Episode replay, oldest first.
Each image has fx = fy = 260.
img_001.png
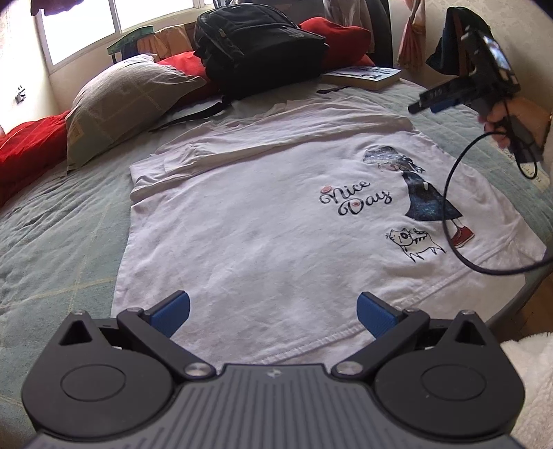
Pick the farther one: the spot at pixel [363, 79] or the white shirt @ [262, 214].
spot at pixel [363, 79]
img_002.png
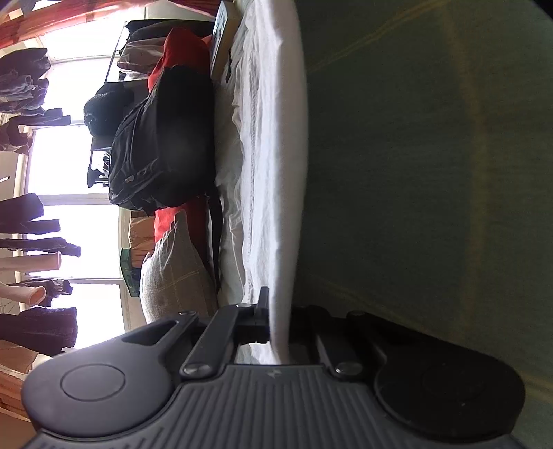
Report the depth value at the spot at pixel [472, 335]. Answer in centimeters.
6.6
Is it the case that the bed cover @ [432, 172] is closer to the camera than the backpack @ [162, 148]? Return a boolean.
True
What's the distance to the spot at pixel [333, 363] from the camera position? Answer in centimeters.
6.1
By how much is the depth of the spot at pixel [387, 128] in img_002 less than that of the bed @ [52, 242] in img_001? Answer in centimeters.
19.9
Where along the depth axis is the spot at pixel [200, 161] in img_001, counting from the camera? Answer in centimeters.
35.2
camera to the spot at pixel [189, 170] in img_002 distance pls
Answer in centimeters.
50.8
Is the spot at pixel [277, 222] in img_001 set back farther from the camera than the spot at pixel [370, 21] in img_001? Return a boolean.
False
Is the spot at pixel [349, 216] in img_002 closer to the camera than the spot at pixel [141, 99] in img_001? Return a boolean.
True
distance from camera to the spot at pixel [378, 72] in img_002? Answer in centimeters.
10.1
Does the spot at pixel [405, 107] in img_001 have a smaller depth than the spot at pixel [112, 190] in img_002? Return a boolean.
True
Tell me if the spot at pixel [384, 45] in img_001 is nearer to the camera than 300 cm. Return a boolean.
True
